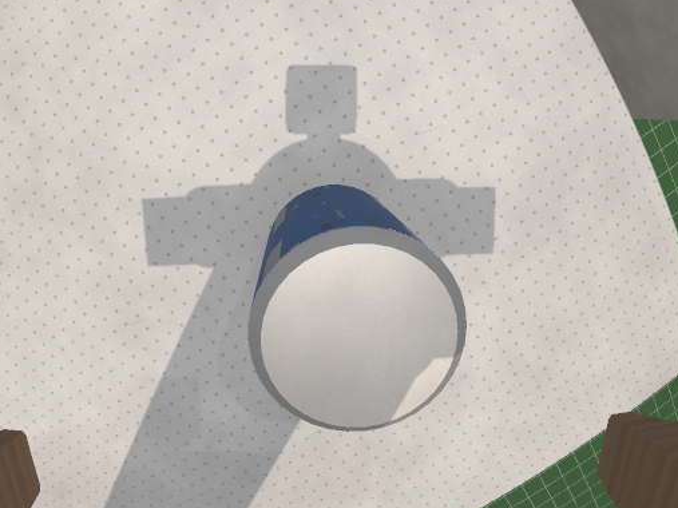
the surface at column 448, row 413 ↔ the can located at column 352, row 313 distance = 0.176 m
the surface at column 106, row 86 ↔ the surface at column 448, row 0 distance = 0.176 m
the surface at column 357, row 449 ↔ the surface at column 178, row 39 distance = 0.243 m
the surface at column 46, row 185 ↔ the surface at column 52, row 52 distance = 0.070 m
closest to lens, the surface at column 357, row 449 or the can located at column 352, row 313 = the can located at column 352, row 313
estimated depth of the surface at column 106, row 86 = 0.248 m
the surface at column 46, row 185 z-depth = 0.256 m
